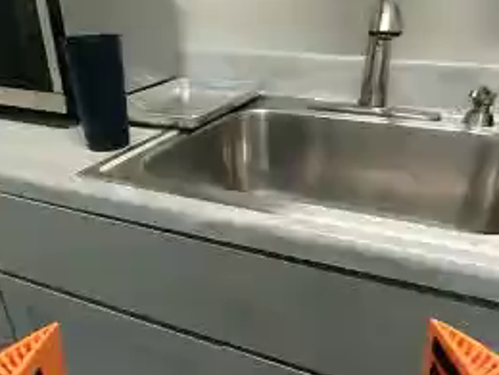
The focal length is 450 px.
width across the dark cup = 7.1 cm
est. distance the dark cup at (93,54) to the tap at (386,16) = 40.7 cm
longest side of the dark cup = 16.0 cm
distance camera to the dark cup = 62.5 cm
